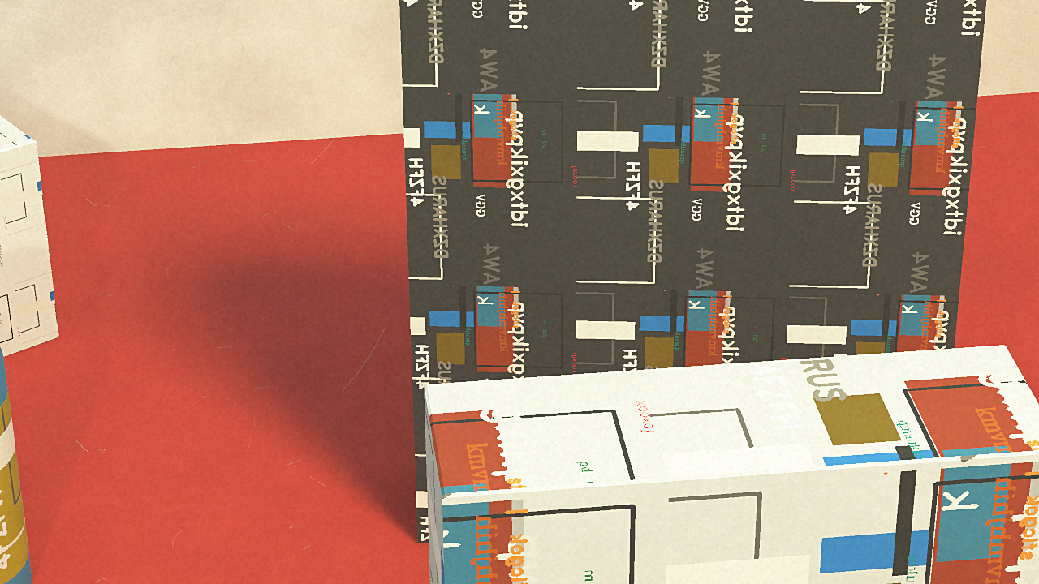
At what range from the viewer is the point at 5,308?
3.619 feet

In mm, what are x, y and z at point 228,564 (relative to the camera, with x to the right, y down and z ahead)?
(-115, 108, 974)

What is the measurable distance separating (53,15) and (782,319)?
1.625ft

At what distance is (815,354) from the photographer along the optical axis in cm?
93.1

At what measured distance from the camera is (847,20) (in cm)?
86.4

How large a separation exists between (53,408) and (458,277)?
0.797ft

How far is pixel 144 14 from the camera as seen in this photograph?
126.1 cm

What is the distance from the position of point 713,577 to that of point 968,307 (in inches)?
19.58

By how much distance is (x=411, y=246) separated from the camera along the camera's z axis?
91.8 cm

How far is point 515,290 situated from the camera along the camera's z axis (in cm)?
92.5

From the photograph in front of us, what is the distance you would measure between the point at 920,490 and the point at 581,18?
26.2 cm

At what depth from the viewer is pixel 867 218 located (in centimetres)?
90.2

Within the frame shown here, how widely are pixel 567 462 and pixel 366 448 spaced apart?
386 mm

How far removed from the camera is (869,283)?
915 mm

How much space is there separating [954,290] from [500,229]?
17.1 centimetres

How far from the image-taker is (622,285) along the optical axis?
0.921 m

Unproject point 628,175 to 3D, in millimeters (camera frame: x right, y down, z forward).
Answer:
(40, -43, 898)

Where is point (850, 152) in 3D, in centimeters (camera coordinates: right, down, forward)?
(12.0, -5.1, 88.9)
